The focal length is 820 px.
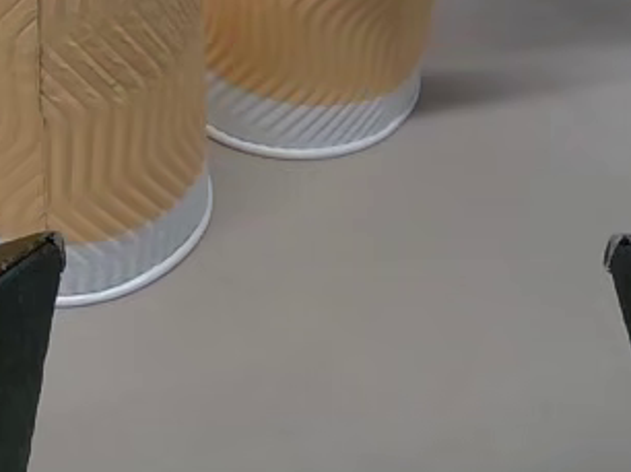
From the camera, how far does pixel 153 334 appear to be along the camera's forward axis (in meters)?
0.186

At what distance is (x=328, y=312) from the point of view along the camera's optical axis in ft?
0.654

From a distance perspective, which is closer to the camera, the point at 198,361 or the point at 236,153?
the point at 198,361

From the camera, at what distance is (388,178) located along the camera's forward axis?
23.5 cm

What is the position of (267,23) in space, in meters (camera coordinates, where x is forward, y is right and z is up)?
(0.204, -0.012, 0.054)

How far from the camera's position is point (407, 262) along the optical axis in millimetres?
215

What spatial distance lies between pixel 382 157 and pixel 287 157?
29 millimetres

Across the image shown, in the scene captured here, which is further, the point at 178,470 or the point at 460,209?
the point at 460,209

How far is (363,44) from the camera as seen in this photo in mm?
212

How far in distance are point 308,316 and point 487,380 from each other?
0.044 m

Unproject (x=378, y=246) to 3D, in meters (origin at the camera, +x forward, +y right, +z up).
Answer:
(0.217, 0.016, -0.003)

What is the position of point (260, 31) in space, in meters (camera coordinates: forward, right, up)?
(0.206, -0.014, 0.052)

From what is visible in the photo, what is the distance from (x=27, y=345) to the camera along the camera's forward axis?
0.088 metres

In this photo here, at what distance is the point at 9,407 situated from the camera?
81 mm

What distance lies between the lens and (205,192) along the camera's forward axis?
0.207m

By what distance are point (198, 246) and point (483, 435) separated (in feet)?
0.268

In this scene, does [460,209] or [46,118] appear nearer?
[46,118]

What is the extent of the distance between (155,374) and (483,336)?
0.261 feet

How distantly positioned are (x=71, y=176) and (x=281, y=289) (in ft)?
0.201

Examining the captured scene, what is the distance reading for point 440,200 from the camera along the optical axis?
0.232 meters
